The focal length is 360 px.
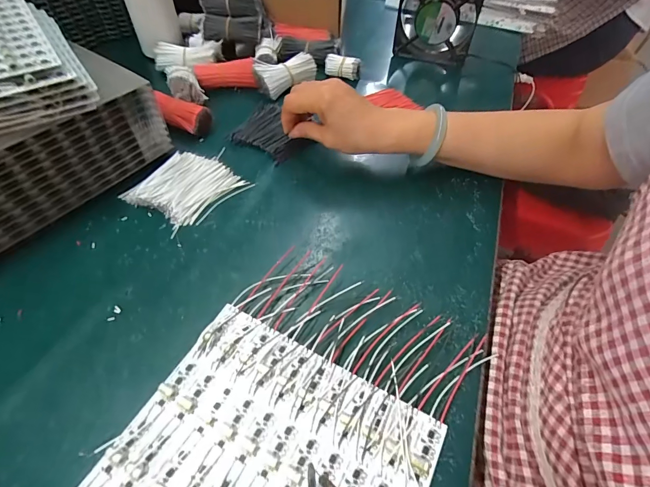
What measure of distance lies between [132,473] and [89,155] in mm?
289

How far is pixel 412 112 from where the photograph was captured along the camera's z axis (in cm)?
38.9

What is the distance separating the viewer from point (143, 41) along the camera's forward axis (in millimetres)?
552

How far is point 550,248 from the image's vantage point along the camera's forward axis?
72.9cm

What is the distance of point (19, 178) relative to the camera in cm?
33.1

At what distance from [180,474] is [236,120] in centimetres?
38.9

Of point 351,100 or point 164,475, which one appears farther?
point 351,100

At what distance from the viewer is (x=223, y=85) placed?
52.8cm

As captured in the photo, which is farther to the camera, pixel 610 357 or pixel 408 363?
pixel 408 363

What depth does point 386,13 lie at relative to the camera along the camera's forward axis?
26.47 inches

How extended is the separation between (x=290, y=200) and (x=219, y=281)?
124 mm

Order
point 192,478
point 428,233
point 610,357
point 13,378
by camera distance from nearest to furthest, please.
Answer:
1. point 610,357
2. point 192,478
3. point 13,378
4. point 428,233

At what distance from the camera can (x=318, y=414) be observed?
0.870 feet

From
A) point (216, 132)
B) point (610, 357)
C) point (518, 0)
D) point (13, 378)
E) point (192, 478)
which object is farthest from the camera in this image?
point (518, 0)

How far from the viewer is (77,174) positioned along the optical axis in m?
0.367

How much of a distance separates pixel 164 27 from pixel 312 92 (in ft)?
1.053

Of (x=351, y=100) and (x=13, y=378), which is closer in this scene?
(x=13, y=378)

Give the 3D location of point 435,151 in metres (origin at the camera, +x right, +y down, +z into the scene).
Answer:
(0.121, -0.101, 0.390)

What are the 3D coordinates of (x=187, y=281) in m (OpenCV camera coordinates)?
(-0.124, 0.034, 0.335)

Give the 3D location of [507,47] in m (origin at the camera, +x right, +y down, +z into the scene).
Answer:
(0.352, -0.378, 0.682)

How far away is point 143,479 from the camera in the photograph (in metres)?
0.241

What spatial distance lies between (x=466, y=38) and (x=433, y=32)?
0.053 metres

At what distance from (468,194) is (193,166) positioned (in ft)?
1.033
